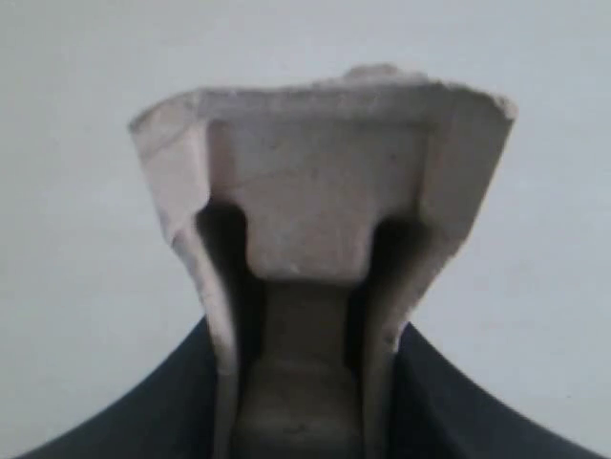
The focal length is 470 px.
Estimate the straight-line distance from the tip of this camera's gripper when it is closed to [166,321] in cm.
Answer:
22.4

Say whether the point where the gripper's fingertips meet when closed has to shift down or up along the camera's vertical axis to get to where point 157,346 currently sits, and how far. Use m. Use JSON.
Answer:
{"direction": "down", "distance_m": 0.061}

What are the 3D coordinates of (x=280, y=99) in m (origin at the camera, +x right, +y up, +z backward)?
(-0.004, 0.020, -0.088)

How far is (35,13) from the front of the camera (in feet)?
1.01

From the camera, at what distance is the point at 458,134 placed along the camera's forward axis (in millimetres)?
89

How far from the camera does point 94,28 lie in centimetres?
31.2

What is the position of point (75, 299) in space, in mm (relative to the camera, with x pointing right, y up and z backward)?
(-152, -60, -315)

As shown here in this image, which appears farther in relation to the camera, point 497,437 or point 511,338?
point 511,338

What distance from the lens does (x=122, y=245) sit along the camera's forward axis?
12.45 inches

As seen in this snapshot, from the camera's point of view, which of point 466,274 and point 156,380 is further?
point 466,274

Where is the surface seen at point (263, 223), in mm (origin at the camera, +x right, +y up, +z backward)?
(-9, -3, -98)

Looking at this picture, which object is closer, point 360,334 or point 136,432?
point 136,432

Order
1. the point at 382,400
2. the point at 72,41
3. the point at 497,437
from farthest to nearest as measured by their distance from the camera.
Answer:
the point at 72,41, the point at 382,400, the point at 497,437

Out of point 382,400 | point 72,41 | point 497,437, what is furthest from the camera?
point 72,41

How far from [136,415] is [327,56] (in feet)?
0.95

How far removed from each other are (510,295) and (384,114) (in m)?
0.29

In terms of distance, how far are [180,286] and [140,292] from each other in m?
0.03

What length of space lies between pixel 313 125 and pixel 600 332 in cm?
34.7

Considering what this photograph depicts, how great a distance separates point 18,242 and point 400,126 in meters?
0.30

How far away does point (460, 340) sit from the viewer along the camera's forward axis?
0.34 m

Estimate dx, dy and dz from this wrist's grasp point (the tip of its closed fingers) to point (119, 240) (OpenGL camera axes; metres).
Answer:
(-0.123, 0.011, -0.196)

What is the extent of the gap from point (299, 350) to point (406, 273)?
2.8cm

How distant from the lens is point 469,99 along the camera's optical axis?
0.09m

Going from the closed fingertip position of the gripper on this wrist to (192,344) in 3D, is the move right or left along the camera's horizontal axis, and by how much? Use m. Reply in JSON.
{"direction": "left", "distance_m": 0.021}

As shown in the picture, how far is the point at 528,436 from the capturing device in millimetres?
64

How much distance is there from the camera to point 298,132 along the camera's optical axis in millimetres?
91

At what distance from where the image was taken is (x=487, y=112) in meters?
0.09
